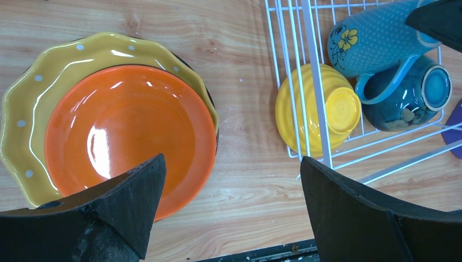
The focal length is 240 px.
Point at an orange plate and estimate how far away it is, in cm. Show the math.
Position in the image: (130, 115)
Endpoints: (51, 116), (213, 159)
Span in the image = √((213 - 51)² + (159 - 116)²) = 168 px
Real span ≈ 14.9 cm
Distance = focal length × real span / span in the image = 240 × 14.9 / 168 = 21.3 cm
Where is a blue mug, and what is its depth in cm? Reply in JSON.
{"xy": [374, 43], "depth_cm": 26.5}
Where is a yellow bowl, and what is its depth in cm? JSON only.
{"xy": [340, 97], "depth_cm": 27.3}
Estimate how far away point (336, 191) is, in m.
0.097
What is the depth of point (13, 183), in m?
0.233
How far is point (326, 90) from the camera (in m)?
0.273
